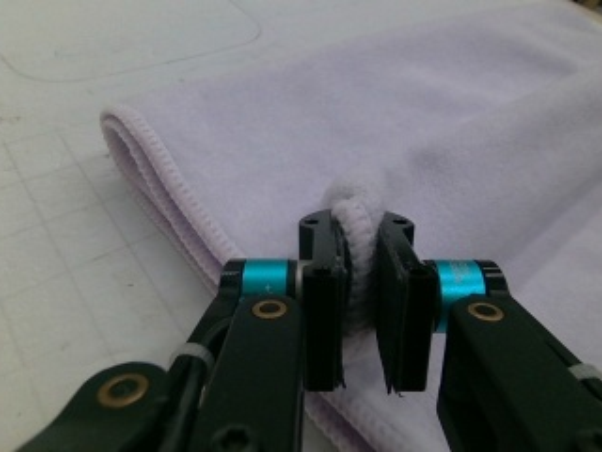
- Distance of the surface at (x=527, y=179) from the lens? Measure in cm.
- 17.2cm.
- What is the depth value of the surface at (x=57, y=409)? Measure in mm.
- 107mm.
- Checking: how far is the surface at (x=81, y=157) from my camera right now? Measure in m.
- 0.164m.
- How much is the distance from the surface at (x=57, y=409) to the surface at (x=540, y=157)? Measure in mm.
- 200mm.
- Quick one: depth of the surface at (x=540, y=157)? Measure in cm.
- 17.7cm.
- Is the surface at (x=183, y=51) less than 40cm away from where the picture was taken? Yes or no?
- Yes.
